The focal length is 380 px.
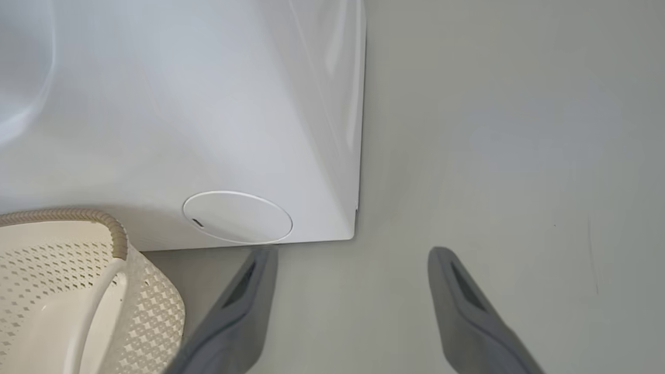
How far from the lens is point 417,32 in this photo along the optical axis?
593 mm

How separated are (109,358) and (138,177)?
0.479 ft

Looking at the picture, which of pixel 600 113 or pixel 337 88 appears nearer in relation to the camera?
pixel 337 88

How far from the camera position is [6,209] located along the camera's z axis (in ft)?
1.287

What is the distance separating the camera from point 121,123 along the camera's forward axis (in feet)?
0.885

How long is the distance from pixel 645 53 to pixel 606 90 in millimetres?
85

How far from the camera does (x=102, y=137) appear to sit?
0.283 m

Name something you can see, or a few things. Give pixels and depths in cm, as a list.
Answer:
- round filter cap (237, 216): 36.8 cm

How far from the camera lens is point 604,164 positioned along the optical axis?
397 millimetres

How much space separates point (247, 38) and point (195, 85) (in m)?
0.051

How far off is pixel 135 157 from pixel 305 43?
0.161 metres

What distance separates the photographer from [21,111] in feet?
0.923

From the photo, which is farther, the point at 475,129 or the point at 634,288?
the point at 475,129

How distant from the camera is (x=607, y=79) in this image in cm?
45.5

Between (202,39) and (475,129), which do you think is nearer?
(202,39)

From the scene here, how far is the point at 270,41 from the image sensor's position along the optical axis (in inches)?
8.28

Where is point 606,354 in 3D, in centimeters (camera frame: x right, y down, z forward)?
(23.0, 14.1, 30.3)

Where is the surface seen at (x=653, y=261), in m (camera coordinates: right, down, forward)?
(0.295, 0.069, 0.332)
